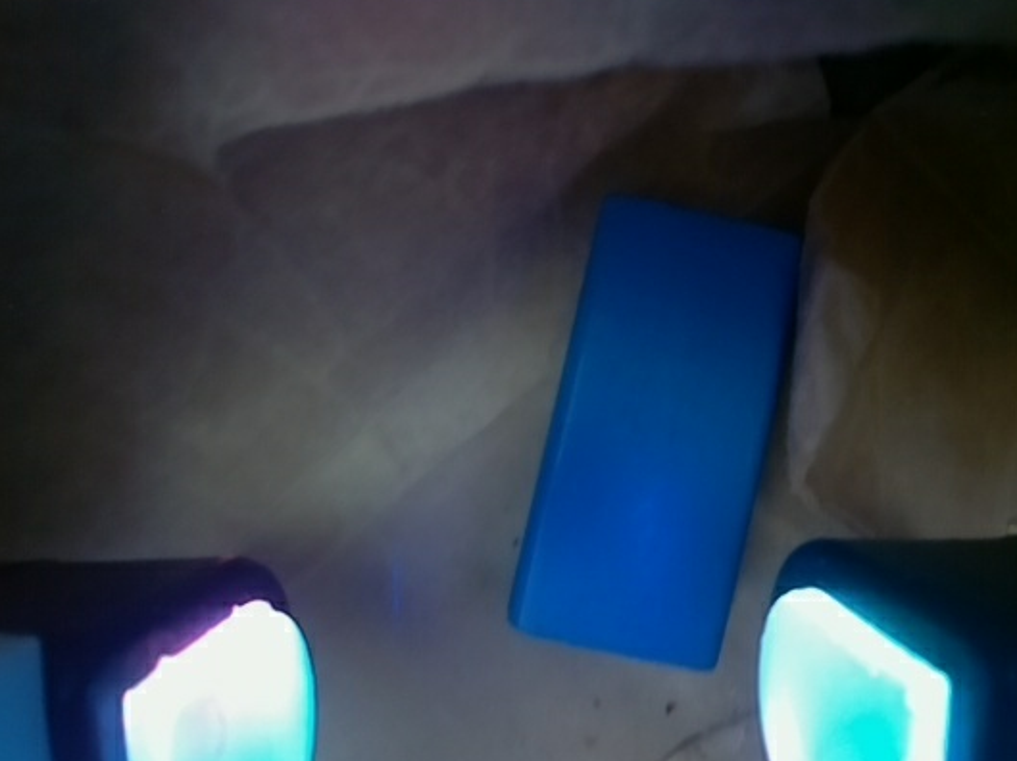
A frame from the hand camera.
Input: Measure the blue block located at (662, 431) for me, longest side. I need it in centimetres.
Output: 6.3 centimetres
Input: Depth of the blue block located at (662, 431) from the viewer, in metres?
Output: 0.089 metres
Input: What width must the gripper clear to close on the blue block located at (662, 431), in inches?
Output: 1.2 inches
